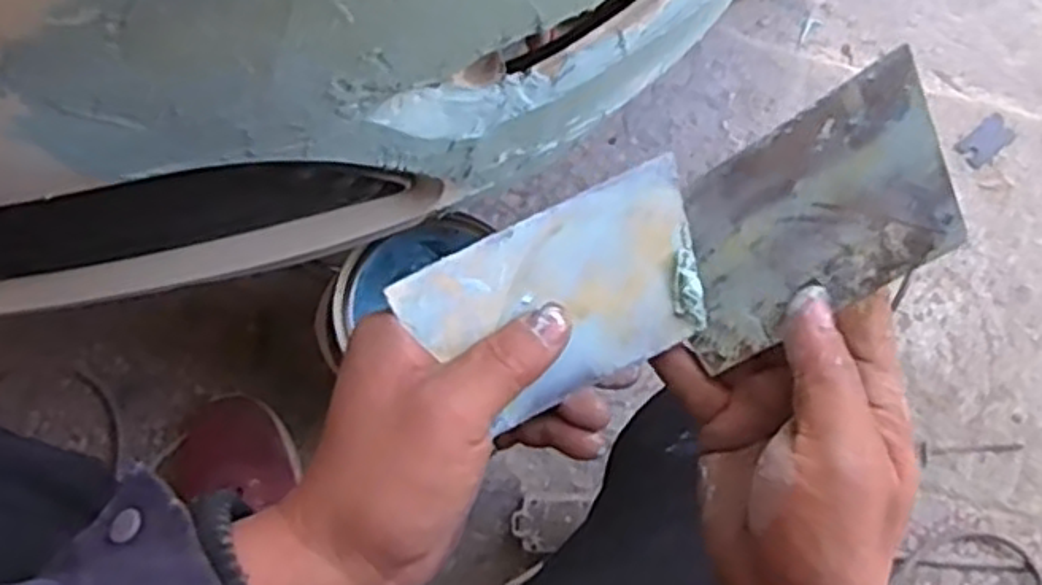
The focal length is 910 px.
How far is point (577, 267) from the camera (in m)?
0.367
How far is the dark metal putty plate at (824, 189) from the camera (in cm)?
36.1
